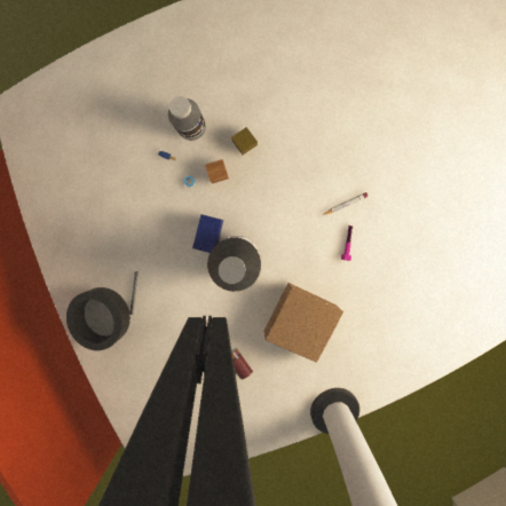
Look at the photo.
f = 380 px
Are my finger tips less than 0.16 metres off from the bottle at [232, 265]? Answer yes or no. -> No.
